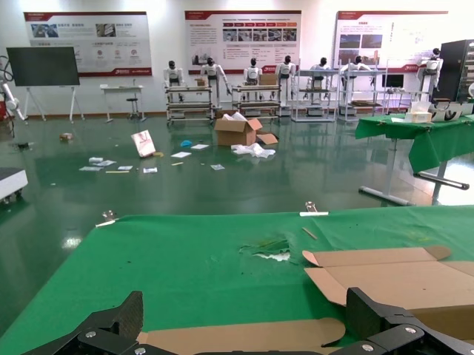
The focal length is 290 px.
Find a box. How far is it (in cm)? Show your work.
Pixel: (232, 132)
Opposite edges: (216, 132), (255, 131)
Size in pixels = √((255 − 216)² + (132 − 131)²) = 39 px
Physical size ≈ 63.4 cm
Distance = focal length × physical size ÷ size in pixels = 290 × 63.4 ÷ 39 = 471.4 cm
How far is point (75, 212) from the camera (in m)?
2.61
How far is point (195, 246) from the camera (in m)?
0.63
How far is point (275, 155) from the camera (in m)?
4.17
